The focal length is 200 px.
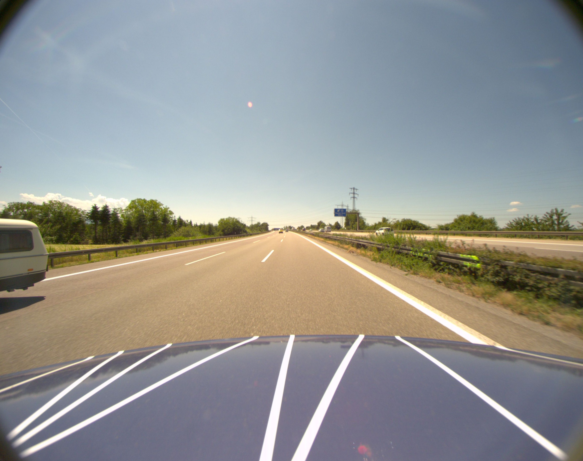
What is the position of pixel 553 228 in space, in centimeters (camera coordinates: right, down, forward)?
(2722, -41, 2133)

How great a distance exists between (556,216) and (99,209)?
73106mm

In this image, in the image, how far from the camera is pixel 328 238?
28.0 metres

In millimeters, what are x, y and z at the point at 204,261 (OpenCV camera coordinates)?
(-5164, 1664, 11926)

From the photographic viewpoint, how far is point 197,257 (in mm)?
13660

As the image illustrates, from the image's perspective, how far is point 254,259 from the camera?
12.0 m

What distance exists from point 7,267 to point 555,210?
35997 mm

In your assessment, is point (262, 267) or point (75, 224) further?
point (75, 224)

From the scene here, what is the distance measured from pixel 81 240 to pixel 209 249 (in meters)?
49.7

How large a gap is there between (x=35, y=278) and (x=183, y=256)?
388 inches

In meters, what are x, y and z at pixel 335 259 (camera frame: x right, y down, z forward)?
(2.19, 1.40, 10.58)

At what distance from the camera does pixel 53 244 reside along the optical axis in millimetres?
5744

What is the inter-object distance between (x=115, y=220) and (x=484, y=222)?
6882 centimetres

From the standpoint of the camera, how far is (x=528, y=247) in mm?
14046

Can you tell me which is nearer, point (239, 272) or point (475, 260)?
point (475, 260)

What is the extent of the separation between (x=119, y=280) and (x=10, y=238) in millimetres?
3305

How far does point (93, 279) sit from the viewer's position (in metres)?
8.03

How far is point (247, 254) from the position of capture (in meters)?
14.5

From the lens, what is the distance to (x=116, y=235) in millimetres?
44614

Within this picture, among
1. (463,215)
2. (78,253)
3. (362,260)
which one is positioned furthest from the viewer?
(463,215)

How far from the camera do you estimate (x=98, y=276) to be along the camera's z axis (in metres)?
8.47

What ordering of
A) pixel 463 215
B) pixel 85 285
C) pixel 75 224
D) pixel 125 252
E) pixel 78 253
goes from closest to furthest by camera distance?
pixel 85 285 → pixel 78 253 → pixel 125 252 → pixel 463 215 → pixel 75 224

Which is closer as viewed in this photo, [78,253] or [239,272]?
[239,272]
